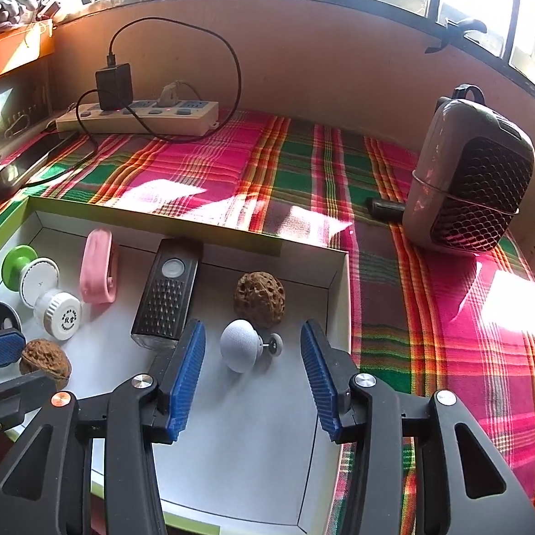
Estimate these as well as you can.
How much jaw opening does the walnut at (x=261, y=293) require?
2.6 centimetres

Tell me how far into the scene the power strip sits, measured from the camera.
30.6 centimetres

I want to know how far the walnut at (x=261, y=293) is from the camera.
13.8 centimetres

